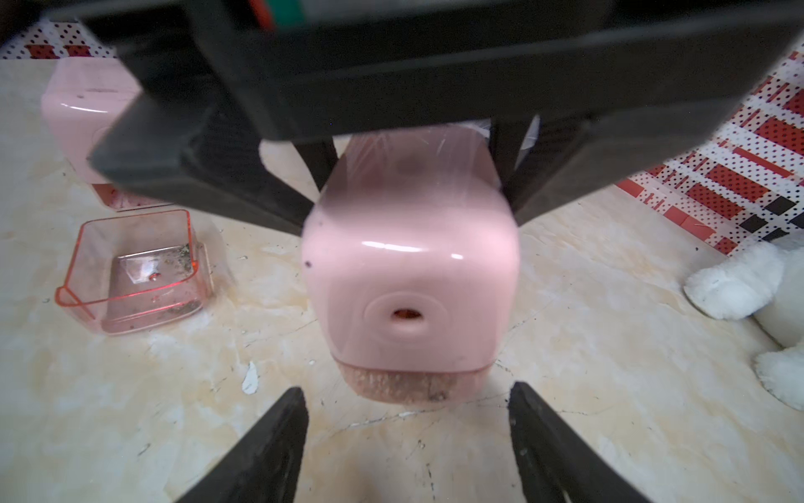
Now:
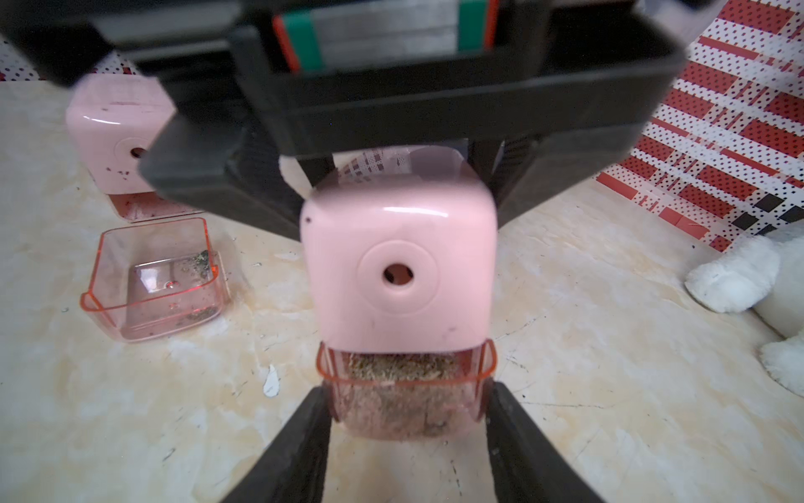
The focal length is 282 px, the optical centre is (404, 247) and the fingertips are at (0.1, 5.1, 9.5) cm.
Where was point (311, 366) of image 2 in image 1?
[292, 365]
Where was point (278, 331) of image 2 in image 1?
[260, 327]
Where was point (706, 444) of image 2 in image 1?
[690, 455]
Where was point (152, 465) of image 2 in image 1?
[126, 460]
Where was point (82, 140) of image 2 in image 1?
[58, 128]
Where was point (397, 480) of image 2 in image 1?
[371, 482]
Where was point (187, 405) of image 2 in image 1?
[164, 400]
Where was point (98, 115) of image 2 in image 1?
[74, 102]
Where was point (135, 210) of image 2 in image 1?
[120, 198]
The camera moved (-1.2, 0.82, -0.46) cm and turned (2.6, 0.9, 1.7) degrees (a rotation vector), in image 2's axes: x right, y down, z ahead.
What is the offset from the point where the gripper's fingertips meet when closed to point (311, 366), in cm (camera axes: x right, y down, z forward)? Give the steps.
Match in image 1: (292, 365)
Lens distortion: small
Without the rotation = (292, 365) rotated by (-2.6, -0.9, -1.7) degrees = (288, 385)
Disparity in x = 288 − 311 = -23 px
Pixels from centre = 288 − 404 = -116 px
Depth = (focal length × move right − pixels from centre × move ahead) ÷ disparity = (282 × (-1.2) − (-116) × (-0.46)) ÷ (-23) = (-338.4 − 53.36) ÷ (-23) = -391.76 ÷ (-23) = 17.0 cm
Right of the camera ≈ -5.6 cm
Down from the camera ≈ 6.7 cm
Offset = (right, down, depth) − fingertips = (-5.6, 6.7, 17.0) − (0.1, 5.1, 9.5) = (-5.7, 1.6, 7.5) cm
Would closing now pinch that exact spot? no
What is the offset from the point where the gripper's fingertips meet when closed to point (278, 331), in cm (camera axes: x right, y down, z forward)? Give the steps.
Match in image 1: (260, 327)
Lens distortion: small
Without the rotation = (260, 327) rotated by (-2.6, -0.9, -1.7) degrees = (255, 346)
Disparity in x = 255 − 278 = -23 px
Pixels from centre = 255 − 404 = -149 px
Depth = (focal length × move right − pixels from centre × move ahead) ÷ disparity = (282 × (-1.2) − (-149) × (-0.46)) ÷ (-23) = (-338.4 − 68.54) ÷ (-23) = -406.94 ÷ (-23) = 17.7 cm
Right of the camera ≈ -8.0 cm
Down from the camera ≈ 4.9 cm
Offset = (right, down, depth) − fingertips = (-8.0, 4.9, 17.7) − (0.1, 5.1, 9.5) = (-8.1, -0.2, 8.2) cm
Would closing now pinch that exact spot? no
